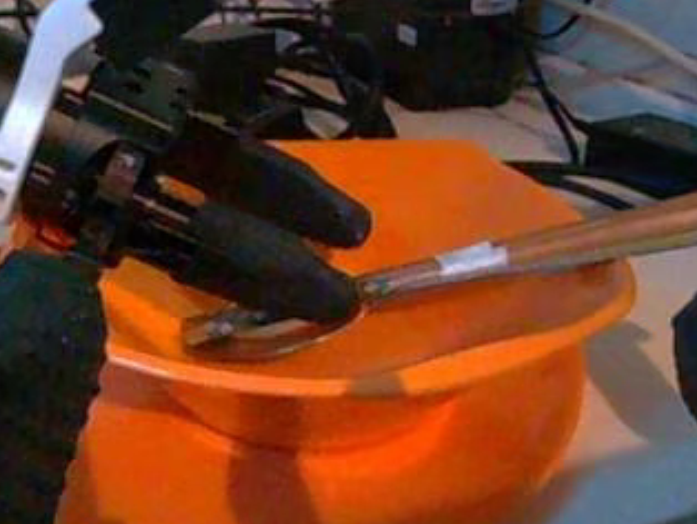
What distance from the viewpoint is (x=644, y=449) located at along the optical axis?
0.941 feet

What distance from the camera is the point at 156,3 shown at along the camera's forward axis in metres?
0.228

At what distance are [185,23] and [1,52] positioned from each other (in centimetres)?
6.2

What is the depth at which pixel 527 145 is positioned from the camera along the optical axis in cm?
57.0

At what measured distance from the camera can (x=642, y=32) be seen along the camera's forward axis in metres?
0.554

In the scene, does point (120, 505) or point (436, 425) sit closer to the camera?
point (120, 505)

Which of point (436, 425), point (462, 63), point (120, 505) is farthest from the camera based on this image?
point (462, 63)

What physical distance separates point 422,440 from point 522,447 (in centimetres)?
3.0

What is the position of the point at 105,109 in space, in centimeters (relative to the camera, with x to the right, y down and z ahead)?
(-7.0, -4.4, 25.4)

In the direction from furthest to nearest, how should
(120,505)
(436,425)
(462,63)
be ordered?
(462,63) > (436,425) > (120,505)

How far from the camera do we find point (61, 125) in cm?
24.9

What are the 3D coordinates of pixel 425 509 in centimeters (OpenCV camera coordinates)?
(2.1, 6.7, 24.1)

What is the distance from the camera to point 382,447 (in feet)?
0.873

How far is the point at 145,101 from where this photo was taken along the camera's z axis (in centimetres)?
26.1

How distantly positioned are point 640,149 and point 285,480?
334 mm

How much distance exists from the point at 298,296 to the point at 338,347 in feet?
0.101

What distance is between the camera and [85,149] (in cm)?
25.1

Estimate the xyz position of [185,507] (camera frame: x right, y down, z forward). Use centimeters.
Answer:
(-4.4, 6.6, 24.0)

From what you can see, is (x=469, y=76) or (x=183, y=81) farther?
(x=469, y=76)

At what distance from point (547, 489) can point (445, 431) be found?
3.4cm

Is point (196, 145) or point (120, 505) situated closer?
point (120, 505)

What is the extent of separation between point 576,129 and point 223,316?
0.369 metres

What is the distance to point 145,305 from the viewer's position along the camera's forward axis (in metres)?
0.295
